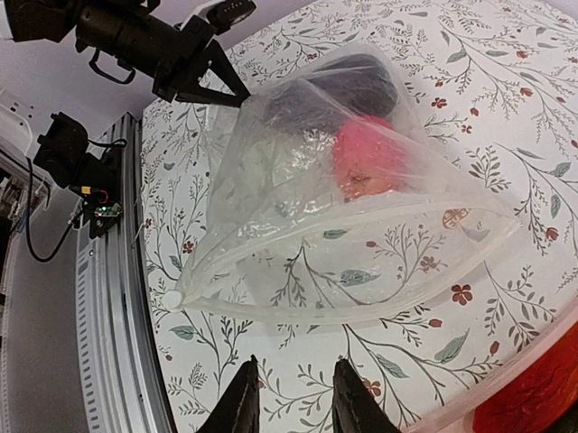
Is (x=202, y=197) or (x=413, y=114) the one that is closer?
(x=413, y=114)

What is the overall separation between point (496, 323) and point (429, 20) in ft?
1.335

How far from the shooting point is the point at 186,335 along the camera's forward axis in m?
0.274

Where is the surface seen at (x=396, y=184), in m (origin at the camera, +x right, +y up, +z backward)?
(0.080, 0.023, -0.224)

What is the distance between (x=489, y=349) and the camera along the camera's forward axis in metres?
0.171

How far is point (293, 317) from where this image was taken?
0.242 m

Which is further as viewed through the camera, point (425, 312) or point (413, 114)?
point (413, 114)

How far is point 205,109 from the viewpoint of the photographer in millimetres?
448

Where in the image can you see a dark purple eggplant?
(348, 81)

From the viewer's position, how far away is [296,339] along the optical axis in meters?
0.233

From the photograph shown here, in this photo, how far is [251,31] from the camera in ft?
1.824

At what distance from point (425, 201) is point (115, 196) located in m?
0.441

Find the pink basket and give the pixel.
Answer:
(533,407)

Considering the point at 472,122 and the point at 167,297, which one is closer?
the point at 472,122

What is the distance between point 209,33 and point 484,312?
33.0 centimetres

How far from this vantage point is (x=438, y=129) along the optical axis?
27.0cm

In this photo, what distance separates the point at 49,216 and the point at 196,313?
0.531 metres

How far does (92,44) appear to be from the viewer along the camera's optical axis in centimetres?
22.7

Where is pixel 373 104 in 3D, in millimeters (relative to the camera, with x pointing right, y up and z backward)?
(77, 103, -267)
